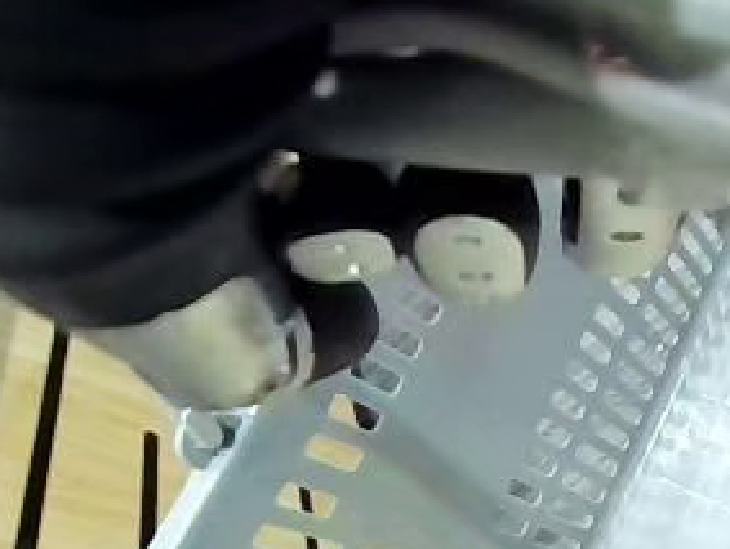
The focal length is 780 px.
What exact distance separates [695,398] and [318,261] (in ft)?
0.859

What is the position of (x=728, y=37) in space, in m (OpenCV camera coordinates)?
(0.029, -0.019, 0.059)

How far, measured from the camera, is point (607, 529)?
11.71 inches

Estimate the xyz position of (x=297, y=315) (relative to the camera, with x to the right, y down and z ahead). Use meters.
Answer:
(-0.008, 0.005, 0.105)

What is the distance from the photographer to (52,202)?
71mm

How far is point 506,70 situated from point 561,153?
0.034 ft

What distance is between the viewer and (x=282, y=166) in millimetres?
92

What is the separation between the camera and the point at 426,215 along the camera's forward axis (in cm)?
9.7

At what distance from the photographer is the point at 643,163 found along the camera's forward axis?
74 millimetres

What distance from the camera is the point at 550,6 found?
0.067 metres

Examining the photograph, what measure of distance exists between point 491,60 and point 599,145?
0.044 ft

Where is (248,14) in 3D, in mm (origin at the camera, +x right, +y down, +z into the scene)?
(-9, -20, 64)

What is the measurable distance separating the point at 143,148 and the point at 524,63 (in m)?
0.034

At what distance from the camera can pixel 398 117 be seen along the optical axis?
0.082 metres

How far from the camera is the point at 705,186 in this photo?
0.072 metres

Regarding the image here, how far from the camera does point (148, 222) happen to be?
0.076 m

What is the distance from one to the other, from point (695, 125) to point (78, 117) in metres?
0.050
